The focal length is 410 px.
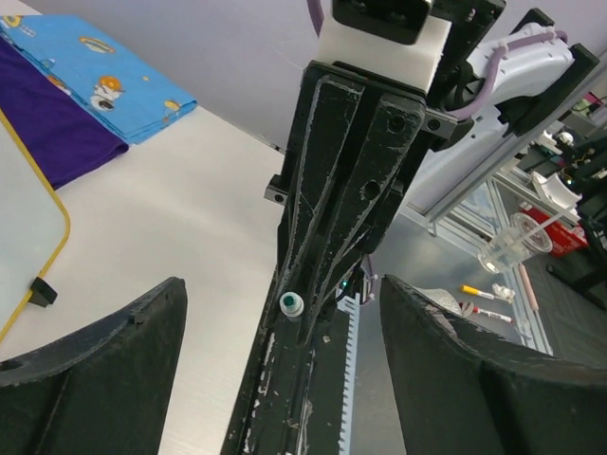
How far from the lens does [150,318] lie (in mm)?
100

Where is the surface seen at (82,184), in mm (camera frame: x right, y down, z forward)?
(-284, -56, 513)

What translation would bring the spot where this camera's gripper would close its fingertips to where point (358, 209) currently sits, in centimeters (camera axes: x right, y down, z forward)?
(3.5, -2.8, 5.0)

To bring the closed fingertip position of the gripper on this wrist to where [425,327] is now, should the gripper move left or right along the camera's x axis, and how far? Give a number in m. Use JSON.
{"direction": "right", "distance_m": 0.038}

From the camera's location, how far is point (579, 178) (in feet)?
4.349

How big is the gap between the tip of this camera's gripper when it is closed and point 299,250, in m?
0.051

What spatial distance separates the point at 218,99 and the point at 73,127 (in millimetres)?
326

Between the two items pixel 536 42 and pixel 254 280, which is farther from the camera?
pixel 254 280

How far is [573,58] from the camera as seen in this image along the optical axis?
43.9 cm

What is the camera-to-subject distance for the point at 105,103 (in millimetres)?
616

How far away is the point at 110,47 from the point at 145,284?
1.552ft

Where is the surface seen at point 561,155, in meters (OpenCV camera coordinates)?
(0.791, -0.220, 1.281)

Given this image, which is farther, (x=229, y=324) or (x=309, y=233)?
(x=229, y=324)

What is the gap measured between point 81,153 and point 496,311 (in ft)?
2.547

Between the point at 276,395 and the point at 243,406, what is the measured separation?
0.043 metres

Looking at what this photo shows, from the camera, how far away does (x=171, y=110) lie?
681mm

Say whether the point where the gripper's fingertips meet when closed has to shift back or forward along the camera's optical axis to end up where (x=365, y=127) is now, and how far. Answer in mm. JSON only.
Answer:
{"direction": "forward", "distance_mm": 50}

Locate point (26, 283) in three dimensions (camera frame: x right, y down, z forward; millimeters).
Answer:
(-263, 53, 373)

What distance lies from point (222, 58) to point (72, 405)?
784mm

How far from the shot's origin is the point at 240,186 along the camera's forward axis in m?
0.669

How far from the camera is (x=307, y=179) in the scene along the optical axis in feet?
0.660

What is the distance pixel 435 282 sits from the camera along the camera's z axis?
78.1 cm

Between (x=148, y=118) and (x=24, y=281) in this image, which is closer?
(x=24, y=281)

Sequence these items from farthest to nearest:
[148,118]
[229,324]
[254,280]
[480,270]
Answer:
[480,270], [148,118], [254,280], [229,324]

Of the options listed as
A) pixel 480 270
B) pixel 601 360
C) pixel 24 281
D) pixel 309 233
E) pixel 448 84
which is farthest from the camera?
pixel 601 360

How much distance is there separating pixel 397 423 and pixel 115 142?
1.759ft

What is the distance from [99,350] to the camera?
3.09 inches
